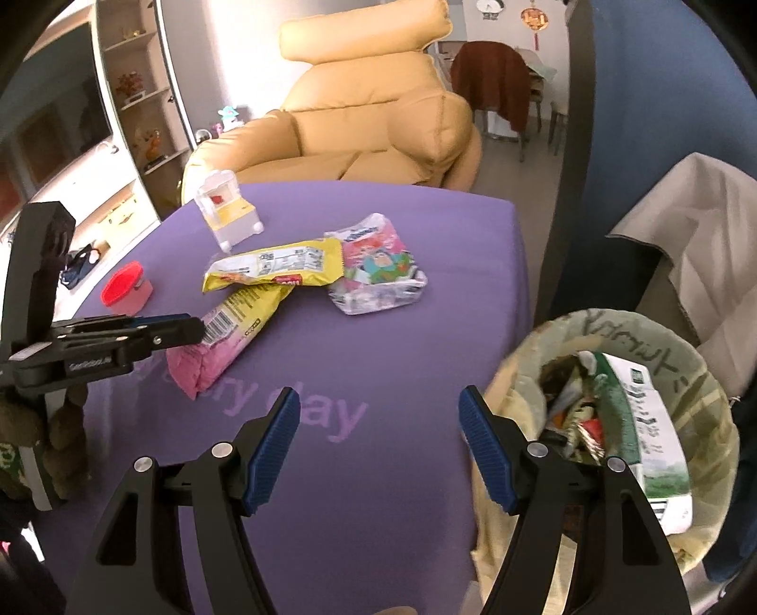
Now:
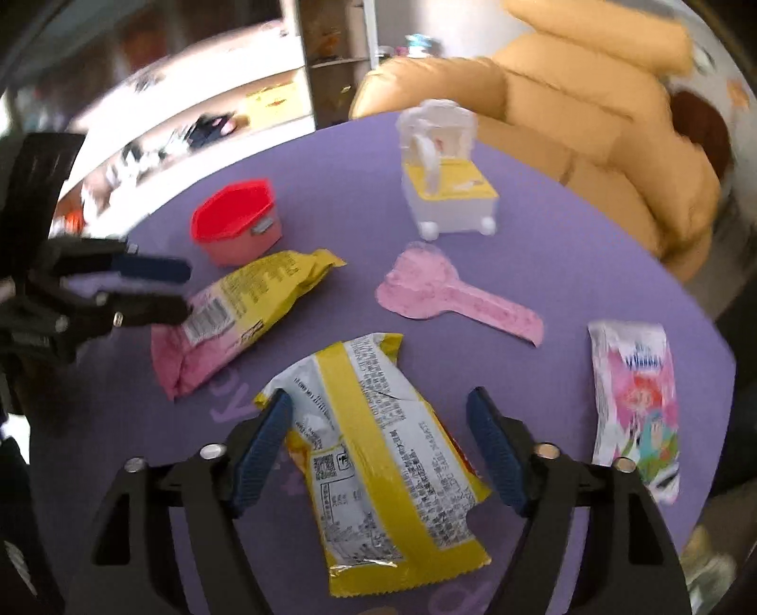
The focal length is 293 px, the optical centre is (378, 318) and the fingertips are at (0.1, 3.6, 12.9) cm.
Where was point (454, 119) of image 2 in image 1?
[222, 179]
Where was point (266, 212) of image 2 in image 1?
[140, 276]
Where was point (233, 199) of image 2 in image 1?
[120, 278]
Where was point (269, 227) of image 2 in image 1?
[142, 282]
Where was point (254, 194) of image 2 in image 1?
[131, 270]
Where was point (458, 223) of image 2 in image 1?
[240, 235]
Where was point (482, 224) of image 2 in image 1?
[254, 228]
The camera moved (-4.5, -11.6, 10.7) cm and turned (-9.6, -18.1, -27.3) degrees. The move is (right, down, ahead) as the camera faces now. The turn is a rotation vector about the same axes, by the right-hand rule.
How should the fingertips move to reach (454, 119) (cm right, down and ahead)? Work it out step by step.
Match in image 1: (222, 179)
Lens distortion: too large to triangulate
Depth by eye: about 16.6 cm
Right of the camera: about 5.4 cm
Down from the camera: about -14.0 cm
From the fingertips = (right, down, depth) - fingertips = (5.4, -14.0, 16.6) - (0.1, 3.6, 12.9) = (5.3, -17.6, 3.7) cm
Is that point where the fingertips would close? no
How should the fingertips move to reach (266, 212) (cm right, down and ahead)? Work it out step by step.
Match in image 1: (140, 276)
Lens distortion: too large to triangulate
Depth by eye: about 17.0 cm
Right of the camera: about -7.2 cm
Down from the camera: about -6.8 cm
From the fingertips = (right, down, depth) - fingertips = (-7.2, -6.8, 17.0) - (0.1, 3.6, 12.9) = (-7.3, -10.4, 4.1) cm
Is that point where the fingertips would close? no
